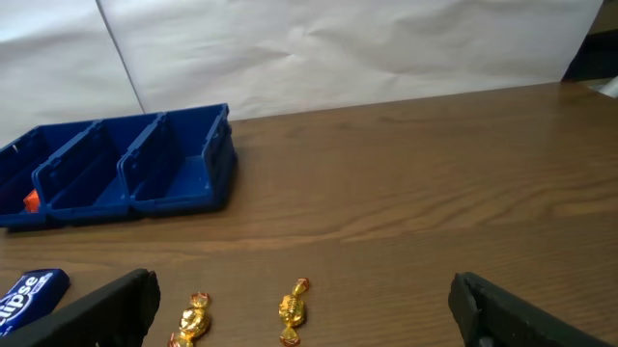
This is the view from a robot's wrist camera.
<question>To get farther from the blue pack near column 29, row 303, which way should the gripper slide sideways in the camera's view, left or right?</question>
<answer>right</answer>
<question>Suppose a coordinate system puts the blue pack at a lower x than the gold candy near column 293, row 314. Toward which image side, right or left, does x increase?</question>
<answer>right</answer>
